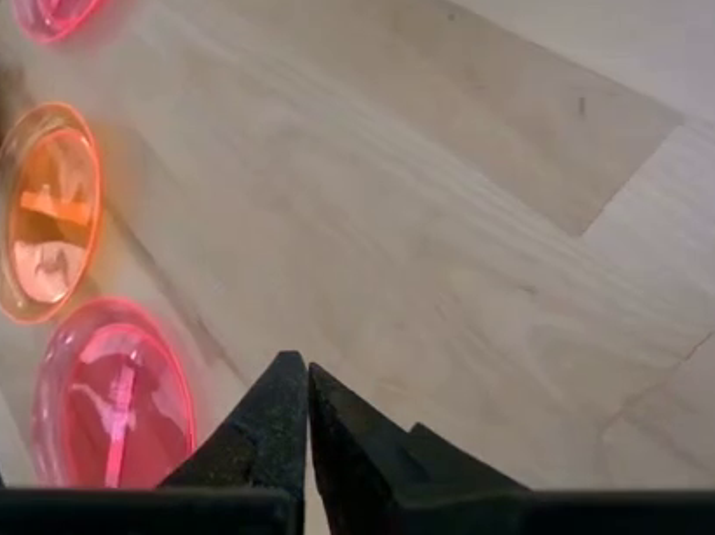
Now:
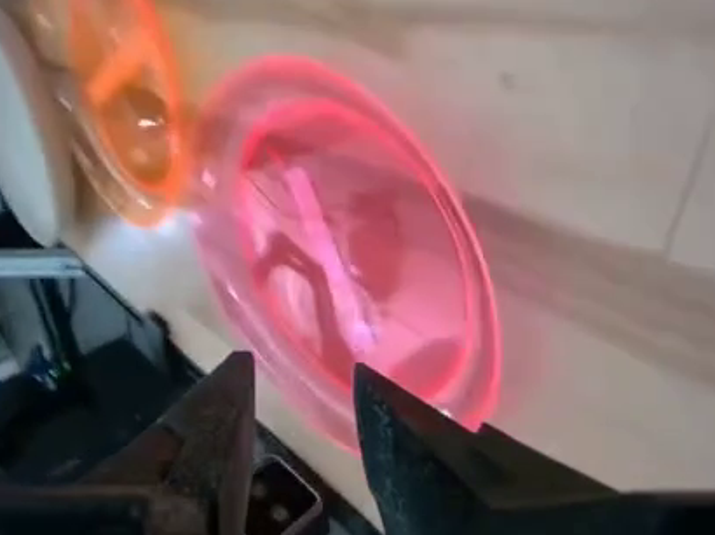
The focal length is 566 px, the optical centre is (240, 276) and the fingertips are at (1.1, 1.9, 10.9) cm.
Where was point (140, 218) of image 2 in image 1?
[6, 303]
